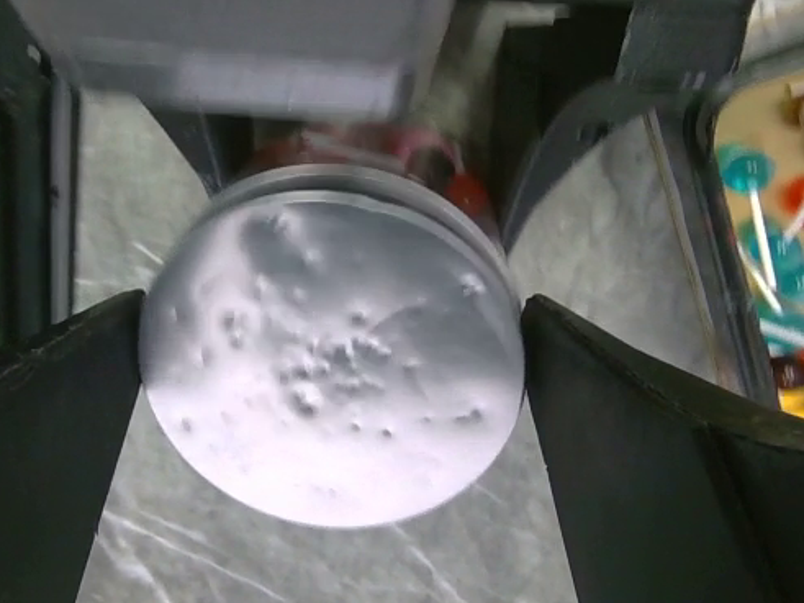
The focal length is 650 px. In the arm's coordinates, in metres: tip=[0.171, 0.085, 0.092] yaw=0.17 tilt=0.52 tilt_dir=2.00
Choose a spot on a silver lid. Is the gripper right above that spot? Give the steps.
Silver lid: pixel (333, 359)
Going straight down, the gripper lands at: (329, 308)
Offset right in the picture ~ 0.004 m
Offset up in the picture ~ -0.003 m
Picture right, in the arm's axes = (cos(yaw), sin(yaw)) = (cos(0.17), sin(0.17)) = (0.986, 0.169)
Picture up, in the arm's axes = (-sin(yaw), cos(yaw)) = (-0.169, 0.986)
Move = offset right * picture right + offset up * picture up = 0.004 * (0.986, 0.169) + (-0.003) * (-0.169, 0.986) = (0.004, -0.002) m
Goal = tip + move = (0.171, 0.085) + (0.004, -0.002) = (0.175, 0.083) m
Distance to move = sqrt(0.004**2 + (-0.002)**2) = 0.004 m
Lined up (within 0.02 m)? 0.004 < 0.02, so yes
